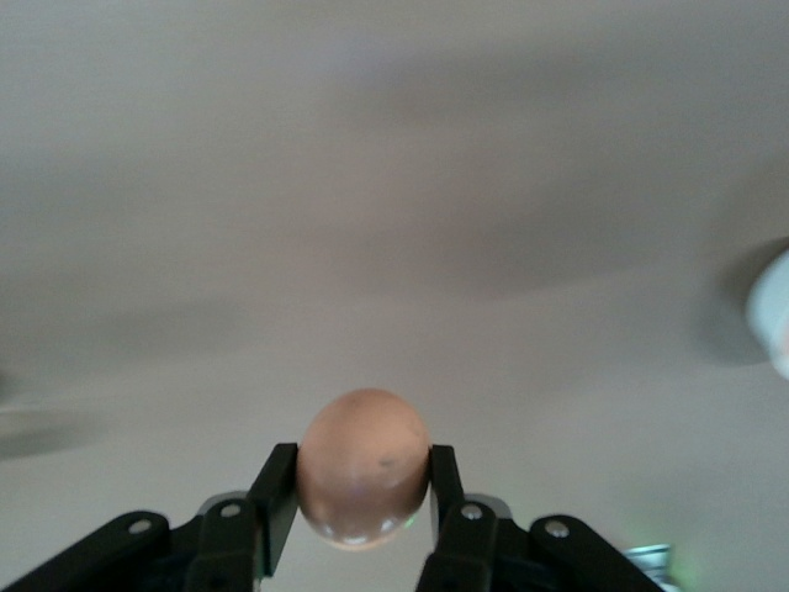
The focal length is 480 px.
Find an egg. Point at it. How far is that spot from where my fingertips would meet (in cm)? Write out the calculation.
Where the fingertips would meet: at (366, 471), depth ≈ 16.4 cm
Egg: at (363, 459), depth ≈ 14.0 cm
Ahead = object depth - fingertip depth = 14.0 - 16.4 = -2.4 cm
Right of the fingertips ≈ 0.1 cm
Down from the fingertips ≈ -1.2 cm
Distance = sqrt(ahead^2 + right^2 + down^2) = sqrt((-2.4)^2 + 0.1^2 + (-1.2)^2) = 2.7 cm
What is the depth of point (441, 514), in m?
0.121
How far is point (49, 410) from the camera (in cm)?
35.6
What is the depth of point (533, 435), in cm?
41.4
